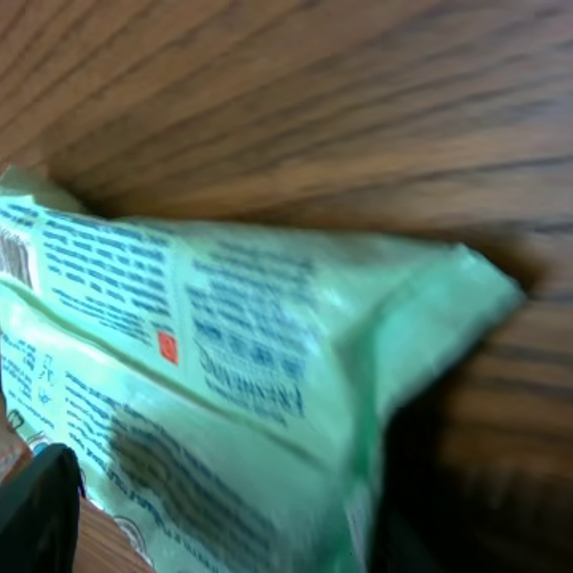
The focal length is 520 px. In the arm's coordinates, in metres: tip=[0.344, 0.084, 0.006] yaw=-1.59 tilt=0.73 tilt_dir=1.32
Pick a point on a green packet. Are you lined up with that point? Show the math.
Green packet: pixel (220, 347)
Spot straight below the gripper: (223, 473)
Offset right in the image ~ 0.003 m
Offset up in the image ~ 0.027 m
Image right, in the arm's axes = (cos(yaw), sin(yaw)) = (cos(-1.59), sin(-1.59)) = (-0.019, -1.000)
Image up, in the arm's axes = (-sin(yaw), cos(yaw)) = (1.000, -0.019)
Move = offset right * image right + offset up * image up = 0.003 * (-0.019, -1.000) + 0.027 * (1.000, -0.019) = (0.027, -0.004) m
New position = tip + move = (0.344, 0.084) + (0.027, -0.004) = (0.371, 0.080) m
Length of the move = sqrt(0.027**2 + (-0.004)**2) = 0.027 m
Lined up (within 0.02 m)? 0.027 >= 0.02, so no
